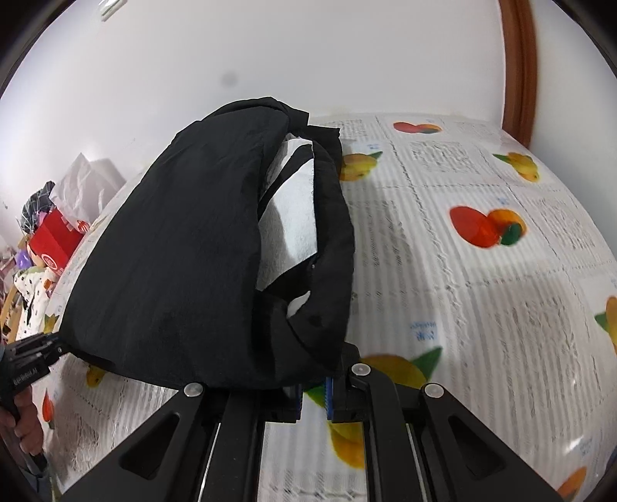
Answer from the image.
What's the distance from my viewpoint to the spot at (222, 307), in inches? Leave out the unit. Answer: 3.2
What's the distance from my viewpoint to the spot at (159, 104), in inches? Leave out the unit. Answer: 14.3
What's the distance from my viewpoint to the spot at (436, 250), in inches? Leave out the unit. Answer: 6.4
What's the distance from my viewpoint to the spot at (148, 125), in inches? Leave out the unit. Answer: 15.7
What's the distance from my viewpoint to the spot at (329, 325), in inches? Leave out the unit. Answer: 3.1
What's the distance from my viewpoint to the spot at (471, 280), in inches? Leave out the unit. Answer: 5.5
